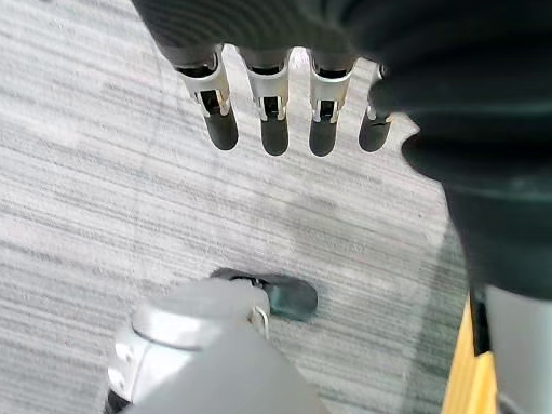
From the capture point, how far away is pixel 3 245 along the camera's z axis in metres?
0.549

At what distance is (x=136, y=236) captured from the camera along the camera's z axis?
1.847 feet

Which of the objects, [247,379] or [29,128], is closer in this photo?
[247,379]

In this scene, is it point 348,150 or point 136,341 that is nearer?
point 136,341

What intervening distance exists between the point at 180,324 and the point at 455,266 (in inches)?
21.29

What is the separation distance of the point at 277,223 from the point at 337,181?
13.6 centimetres

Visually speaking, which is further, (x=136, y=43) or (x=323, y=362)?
(x=136, y=43)

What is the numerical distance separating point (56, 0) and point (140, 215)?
1.341 ft

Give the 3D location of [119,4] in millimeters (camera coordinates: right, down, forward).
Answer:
(-277, -361, 609)

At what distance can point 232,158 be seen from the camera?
0.589 meters

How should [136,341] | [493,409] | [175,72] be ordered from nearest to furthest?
1. [136,341]
2. [493,409]
3. [175,72]

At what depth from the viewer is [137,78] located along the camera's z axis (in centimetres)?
59.6

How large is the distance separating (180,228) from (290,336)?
260mm

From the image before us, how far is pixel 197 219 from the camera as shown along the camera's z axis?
57.2 centimetres

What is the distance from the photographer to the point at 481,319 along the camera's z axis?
2.55 inches

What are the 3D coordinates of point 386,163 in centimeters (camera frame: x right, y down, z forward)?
(21.1, -8.2, 60.4)

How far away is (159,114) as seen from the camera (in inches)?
23.26

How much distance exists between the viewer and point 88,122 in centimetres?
58.1

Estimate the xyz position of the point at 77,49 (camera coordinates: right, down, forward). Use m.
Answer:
(-0.340, -0.272, 0.595)

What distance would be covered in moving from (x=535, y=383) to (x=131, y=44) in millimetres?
700

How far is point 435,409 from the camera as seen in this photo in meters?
0.555

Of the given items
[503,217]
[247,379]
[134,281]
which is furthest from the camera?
[134,281]

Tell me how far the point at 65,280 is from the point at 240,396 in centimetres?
51.4
